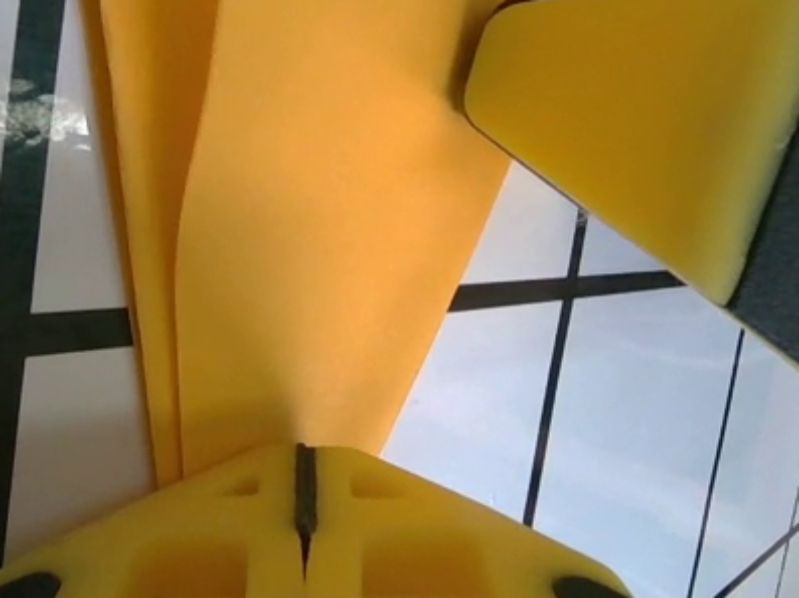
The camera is 64 mm above the table.
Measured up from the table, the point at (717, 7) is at 33 mm.
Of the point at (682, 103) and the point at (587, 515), the point at (682, 103) is higher.
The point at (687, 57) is 31 mm above the table.
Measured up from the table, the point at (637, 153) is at 27 mm.
